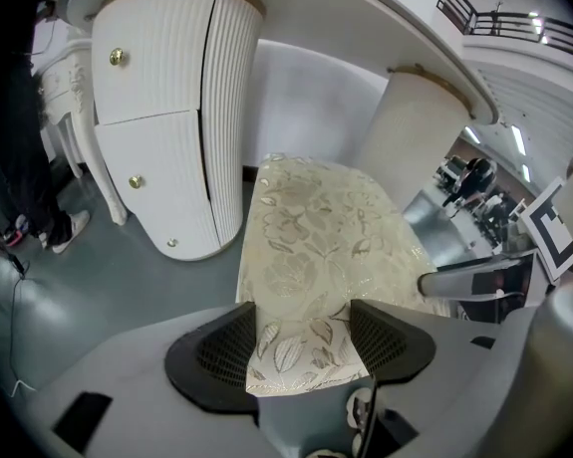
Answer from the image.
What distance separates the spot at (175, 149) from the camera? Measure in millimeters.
Depth: 293 mm.
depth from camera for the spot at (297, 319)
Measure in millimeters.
Somewhere near 89 mm.
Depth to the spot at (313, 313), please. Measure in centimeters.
9.2 cm or so.
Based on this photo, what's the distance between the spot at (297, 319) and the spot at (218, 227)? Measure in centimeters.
I get 48.6 cm.
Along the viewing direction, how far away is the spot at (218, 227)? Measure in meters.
It's 0.506 m away.
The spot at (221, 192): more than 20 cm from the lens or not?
Yes.
